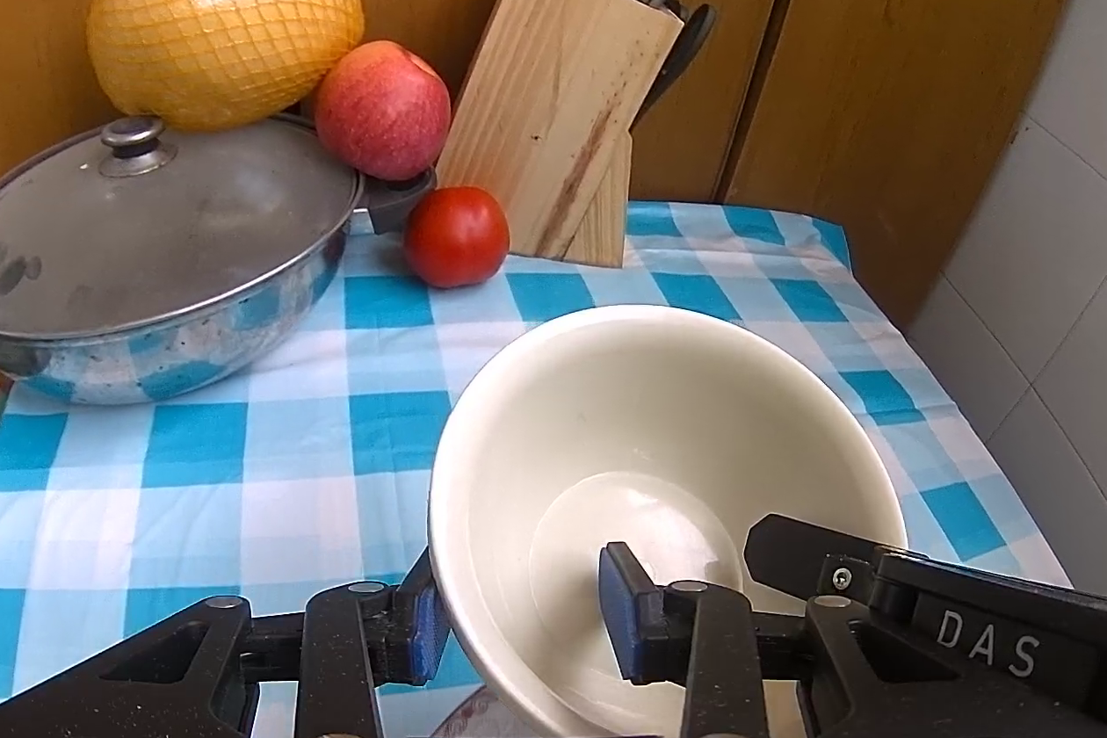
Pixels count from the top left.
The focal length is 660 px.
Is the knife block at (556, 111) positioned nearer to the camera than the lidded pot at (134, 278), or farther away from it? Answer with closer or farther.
farther

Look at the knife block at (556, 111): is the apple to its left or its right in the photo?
left

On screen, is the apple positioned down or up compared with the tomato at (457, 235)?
up

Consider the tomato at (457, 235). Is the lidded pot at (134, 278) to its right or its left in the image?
left

